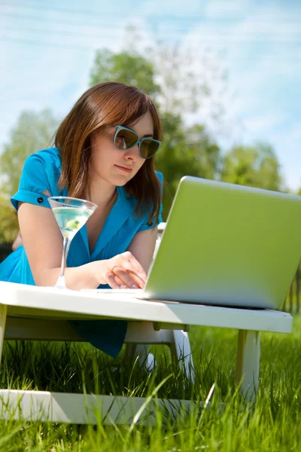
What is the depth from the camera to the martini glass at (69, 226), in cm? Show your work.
Opposite edges: (56, 196), (63, 288)
Actual span across the view ~ 29.4 cm
Span in pixels = sqrt((63 - 56)**2 + (288 - 196)**2) = 92 px
Focal length ~ 570 px
Distance from the camera = focal length * actual span / span in pixels = 570 * 29.4 / 92 = 182.2 cm
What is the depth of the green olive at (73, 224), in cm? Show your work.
Opposite edges: (66, 224), (80, 224)
Actual span across the view ~ 4.5 cm
Span in pixels = 80 - 66 = 14 px
Distance from the camera = focal length * actual span / span in pixels = 570 * 4.5 / 14 = 183.2 cm
